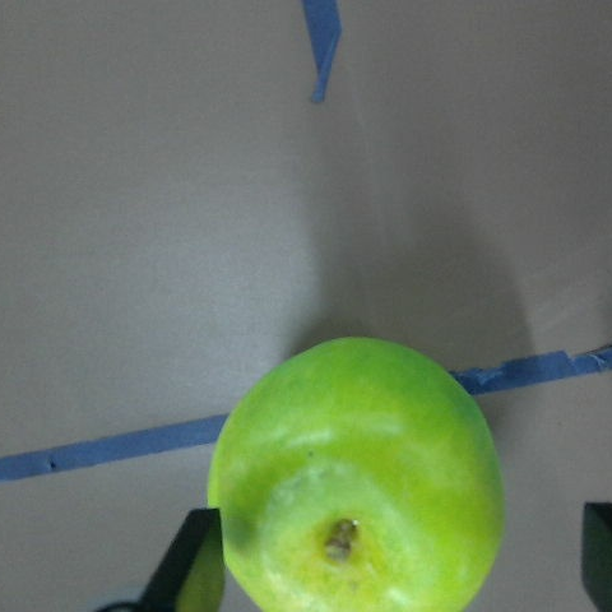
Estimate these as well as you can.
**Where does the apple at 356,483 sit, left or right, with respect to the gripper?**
left

